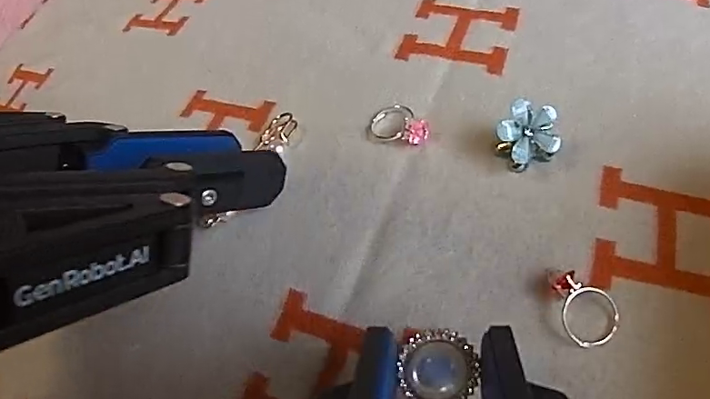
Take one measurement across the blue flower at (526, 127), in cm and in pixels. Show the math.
Real size ≈ 2.0 cm
Opposite edges: (522, 98), (531, 161)
Size in pixels = √((531 − 522)² + (161 − 98)²) = 64 px
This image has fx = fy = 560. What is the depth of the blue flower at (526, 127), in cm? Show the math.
Depth = focal length × real size ÷ size in pixels = 560 × 2.0 ÷ 64 = 17.5 cm
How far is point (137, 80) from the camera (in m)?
0.240
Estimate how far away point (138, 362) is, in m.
0.156
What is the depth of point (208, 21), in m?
0.260
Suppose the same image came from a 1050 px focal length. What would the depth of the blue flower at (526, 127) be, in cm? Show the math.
Depth = focal length × real size ÷ size in pixels = 1050 × 2.0 ÷ 64 = 32.8 cm
